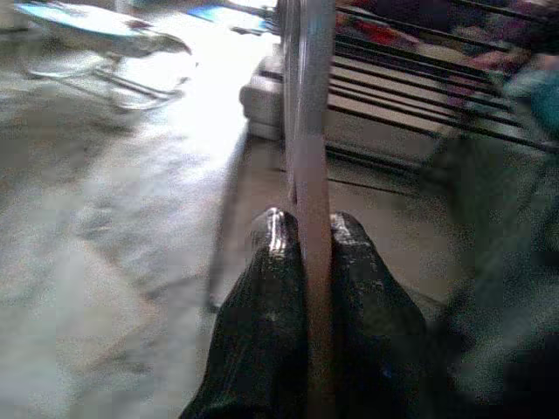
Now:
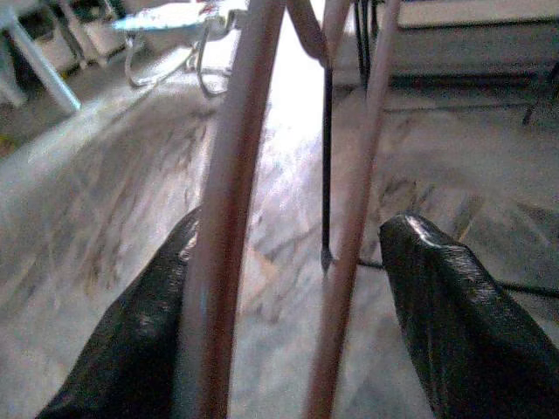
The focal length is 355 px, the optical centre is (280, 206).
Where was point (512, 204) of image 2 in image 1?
hidden
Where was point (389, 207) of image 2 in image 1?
hidden
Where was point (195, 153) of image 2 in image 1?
[85, 169]
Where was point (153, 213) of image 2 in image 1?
[17, 227]
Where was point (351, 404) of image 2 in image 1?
out of view
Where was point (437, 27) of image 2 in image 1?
[343, 110]
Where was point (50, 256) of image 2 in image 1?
out of view
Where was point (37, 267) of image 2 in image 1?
out of view
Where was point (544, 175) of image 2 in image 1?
[405, 254]
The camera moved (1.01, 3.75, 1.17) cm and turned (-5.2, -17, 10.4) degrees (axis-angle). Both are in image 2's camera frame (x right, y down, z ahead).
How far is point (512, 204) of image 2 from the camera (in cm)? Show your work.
In image 1: hidden, so can't triangulate
Depth ≈ 86.8 cm
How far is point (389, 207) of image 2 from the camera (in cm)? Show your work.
In image 1: hidden, so can't triangulate
Depth ≈ 92.4 cm
